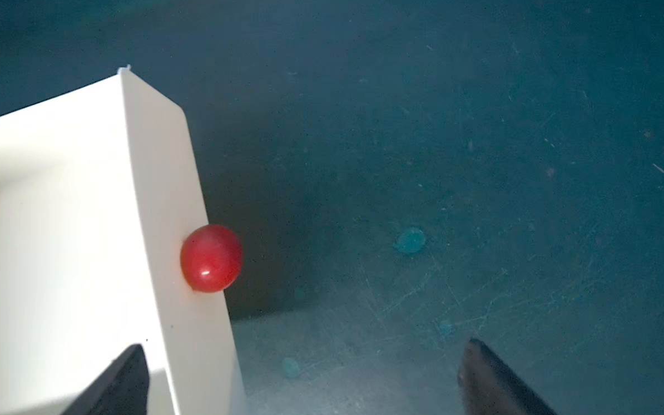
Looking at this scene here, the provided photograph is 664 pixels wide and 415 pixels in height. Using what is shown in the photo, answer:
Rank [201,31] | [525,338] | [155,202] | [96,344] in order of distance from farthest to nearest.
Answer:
[201,31] → [525,338] → [96,344] → [155,202]

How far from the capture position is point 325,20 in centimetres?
28.5

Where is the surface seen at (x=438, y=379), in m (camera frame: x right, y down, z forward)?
(0.066, 0.099, 0.261)

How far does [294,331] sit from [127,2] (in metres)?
0.313

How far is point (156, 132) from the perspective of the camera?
180 mm

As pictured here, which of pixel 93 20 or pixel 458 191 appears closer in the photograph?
pixel 458 191

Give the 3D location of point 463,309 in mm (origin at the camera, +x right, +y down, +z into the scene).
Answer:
(83, 59, 261)

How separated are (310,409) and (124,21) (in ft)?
1.123

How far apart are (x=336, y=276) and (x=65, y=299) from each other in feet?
0.551

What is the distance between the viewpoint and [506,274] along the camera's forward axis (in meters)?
0.258

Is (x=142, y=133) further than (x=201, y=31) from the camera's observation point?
No

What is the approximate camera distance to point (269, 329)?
10.93 inches

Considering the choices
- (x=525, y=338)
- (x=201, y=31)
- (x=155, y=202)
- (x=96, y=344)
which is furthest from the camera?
(x=201, y=31)

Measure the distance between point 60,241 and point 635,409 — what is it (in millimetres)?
343

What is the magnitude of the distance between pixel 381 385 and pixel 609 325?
14.0 centimetres

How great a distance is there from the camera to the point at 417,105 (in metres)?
0.271

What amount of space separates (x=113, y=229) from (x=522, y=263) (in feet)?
0.825

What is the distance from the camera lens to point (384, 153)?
273mm

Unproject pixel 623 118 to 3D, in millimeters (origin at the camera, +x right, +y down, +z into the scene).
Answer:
(184, -55, 253)

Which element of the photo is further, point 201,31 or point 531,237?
point 201,31

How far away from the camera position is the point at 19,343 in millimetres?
206

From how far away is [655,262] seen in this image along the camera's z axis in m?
0.248

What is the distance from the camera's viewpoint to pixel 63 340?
20.5 centimetres
